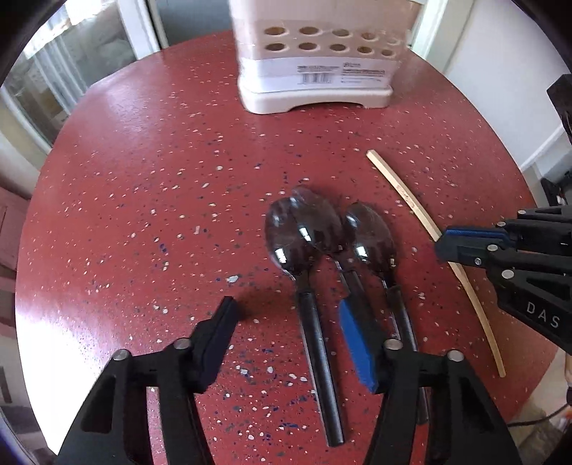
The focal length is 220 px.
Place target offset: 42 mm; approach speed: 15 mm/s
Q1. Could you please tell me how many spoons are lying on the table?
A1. Three spoons

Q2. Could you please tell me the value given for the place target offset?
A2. 42 mm

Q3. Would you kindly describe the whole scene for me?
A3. A dark red speckled table holds some spoons with black handles and a thin wooden stick. A pale perforated container with a label on it stands at the far edge, and black robotic parts reach in from the bottom and the right.

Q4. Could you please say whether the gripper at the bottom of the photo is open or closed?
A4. The gripper is open.

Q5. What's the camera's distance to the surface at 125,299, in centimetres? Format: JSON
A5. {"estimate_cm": 12.3}

